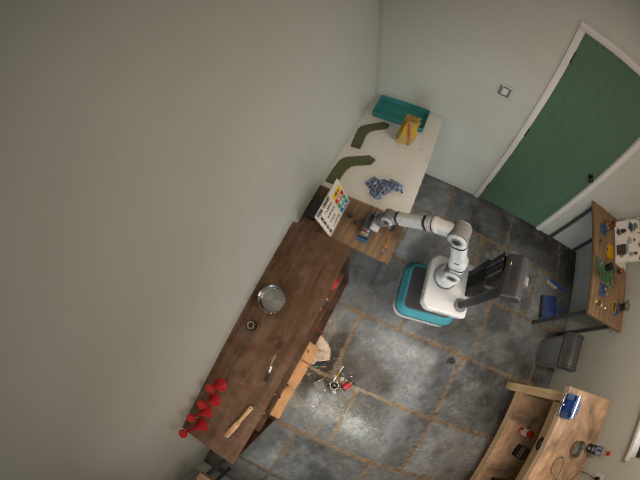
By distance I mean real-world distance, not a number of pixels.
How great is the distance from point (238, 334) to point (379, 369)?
1.27 m

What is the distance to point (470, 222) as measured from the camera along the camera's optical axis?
2.37 metres

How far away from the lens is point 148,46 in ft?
1.23

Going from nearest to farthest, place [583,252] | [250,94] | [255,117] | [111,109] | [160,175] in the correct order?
[111,109] → [160,175] → [250,94] → [255,117] → [583,252]

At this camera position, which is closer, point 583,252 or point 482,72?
point 482,72

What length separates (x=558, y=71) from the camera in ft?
3.04

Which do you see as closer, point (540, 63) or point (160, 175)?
point (160, 175)

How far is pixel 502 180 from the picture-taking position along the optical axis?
2.06 metres

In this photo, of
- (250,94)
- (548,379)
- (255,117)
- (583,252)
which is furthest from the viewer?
(583,252)

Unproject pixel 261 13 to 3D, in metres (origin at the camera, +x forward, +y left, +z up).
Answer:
(0.589, 0.177, 0.685)

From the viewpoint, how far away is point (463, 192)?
248.8 centimetres

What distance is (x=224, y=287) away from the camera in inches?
44.93

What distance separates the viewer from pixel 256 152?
948 millimetres

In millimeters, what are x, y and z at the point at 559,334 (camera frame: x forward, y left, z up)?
(1783, -2390, -943)

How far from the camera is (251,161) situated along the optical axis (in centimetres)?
94.5

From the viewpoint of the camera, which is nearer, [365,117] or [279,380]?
[279,380]

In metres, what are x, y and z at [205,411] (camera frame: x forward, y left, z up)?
(1.166, 0.631, -0.945)

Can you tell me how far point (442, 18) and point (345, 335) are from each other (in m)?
2.46

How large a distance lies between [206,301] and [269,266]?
48.6 cm

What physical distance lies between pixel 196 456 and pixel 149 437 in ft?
3.64

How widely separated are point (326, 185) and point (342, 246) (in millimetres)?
482

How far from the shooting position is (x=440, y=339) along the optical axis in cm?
202.9

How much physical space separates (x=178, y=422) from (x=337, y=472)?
1472 mm
